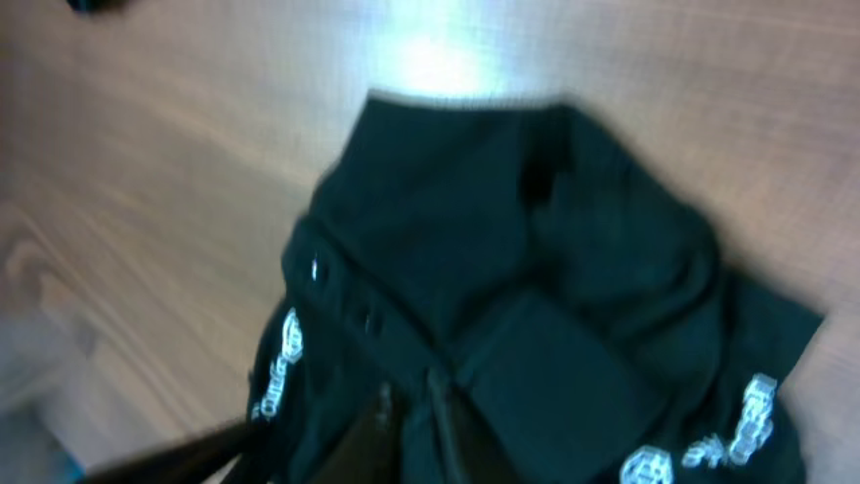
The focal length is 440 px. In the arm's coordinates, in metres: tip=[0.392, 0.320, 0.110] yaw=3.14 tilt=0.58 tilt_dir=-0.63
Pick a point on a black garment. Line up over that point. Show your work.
Black garment: at (512, 284)
Where the gripper would land: (532, 307)
Gap right in the picture ~ -0.010 m
Gap up in the picture ~ 0.008 m
Picture right, in the arm's axes = (cos(yaw), sin(yaw)) = (cos(3.14), sin(3.14)) = (-1.000, 0.002)
Picture up, in the arm's axes = (-sin(yaw), cos(yaw)) = (-0.002, -1.000)
Move = gap right * picture right + gap up * picture up = -0.010 * (-1.000, 0.002) + 0.008 * (-0.002, -1.000) = (0.010, -0.008) m
Target = tip + move = (0.392, 0.320) + (0.010, -0.008) = (0.402, 0.312) m
Length of the move = sqrt(0.010**2 + (-0.008)**2) = 0.013 m
Lined up to begin with (within 0.02 m)? 0.013 < 0.02, so yes
